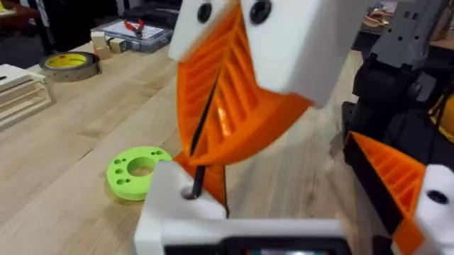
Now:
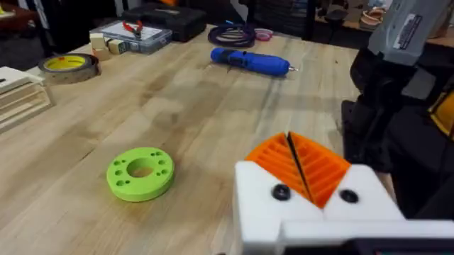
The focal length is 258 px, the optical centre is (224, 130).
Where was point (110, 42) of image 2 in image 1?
[111, 41]
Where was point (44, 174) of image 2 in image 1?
[44, 172]
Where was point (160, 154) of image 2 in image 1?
[161, 153]
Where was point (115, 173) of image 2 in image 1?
[116, 172]
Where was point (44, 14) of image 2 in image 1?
[45, 12]
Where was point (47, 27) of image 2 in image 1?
[47, 25]
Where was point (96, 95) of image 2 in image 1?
[97, 93]
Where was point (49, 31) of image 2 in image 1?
[50, 29]
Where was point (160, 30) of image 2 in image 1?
[161, 30]
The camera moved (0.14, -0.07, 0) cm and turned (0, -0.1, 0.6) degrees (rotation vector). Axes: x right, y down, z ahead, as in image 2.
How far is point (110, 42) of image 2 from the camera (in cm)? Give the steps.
Same point in image 1: (111, 41)
Lens distortion: small
Without the rotation = (111, 41) rotated by (0, 0.1, -0.6) degrees = (111, 42)
Parallax in x = 111 − 110 = 1 px, too small to triangulate
Depth ≈ 68.1 cm
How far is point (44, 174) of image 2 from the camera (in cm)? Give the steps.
Same point in image 1: (44, 172)
Lens distortion: small
Without the rotation = (44, 172) rotated by (0, 0.1, -0.6) degrees = (45, 174)
Parallax in x = 45 − 44 = 1 px, too small to triangulate
Depth ≈ 35.7 cm
